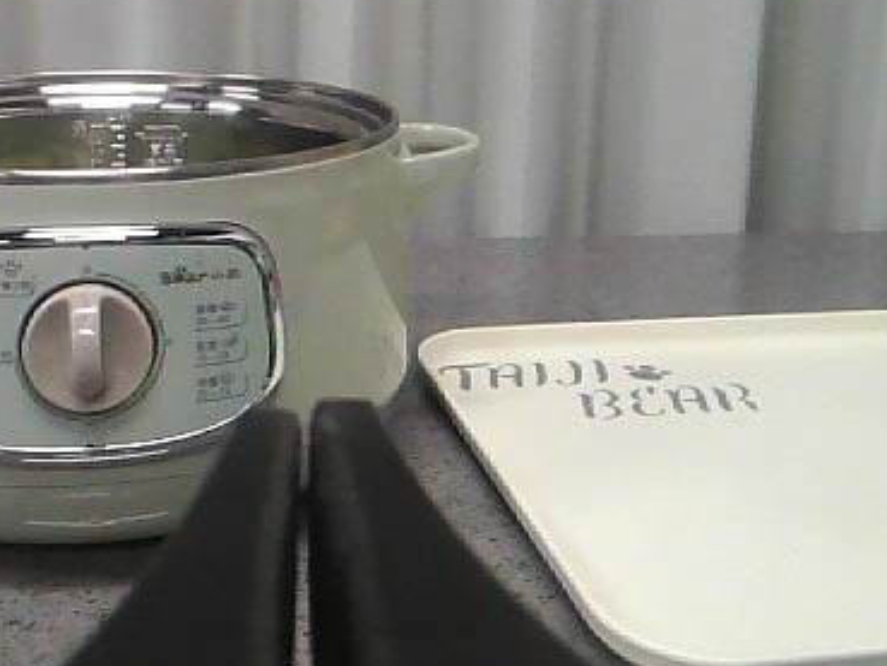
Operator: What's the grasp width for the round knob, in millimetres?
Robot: 38 mm.
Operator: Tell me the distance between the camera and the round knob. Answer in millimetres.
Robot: 342 mm.
